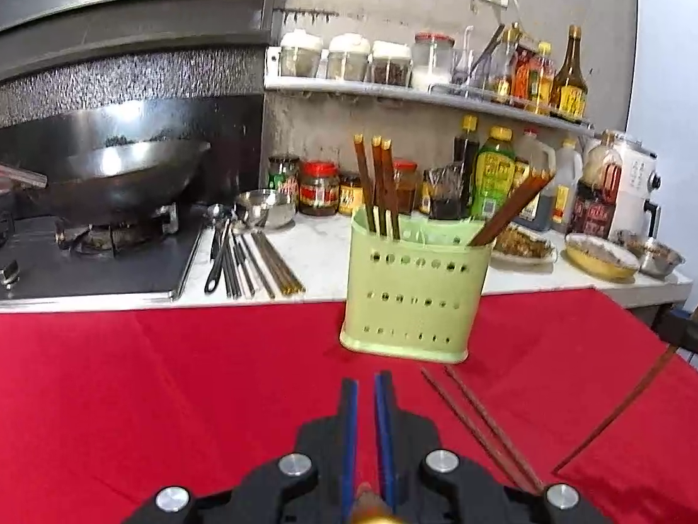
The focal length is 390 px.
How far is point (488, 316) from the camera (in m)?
0.501
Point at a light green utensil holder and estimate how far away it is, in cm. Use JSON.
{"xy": [416, 287], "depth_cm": 37.6}
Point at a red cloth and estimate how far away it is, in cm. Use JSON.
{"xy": [52, 423], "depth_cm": 25.3}
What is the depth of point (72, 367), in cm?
31.9
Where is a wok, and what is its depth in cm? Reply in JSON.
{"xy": [126, 181], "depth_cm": 44.9}
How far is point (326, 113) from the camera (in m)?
0.788
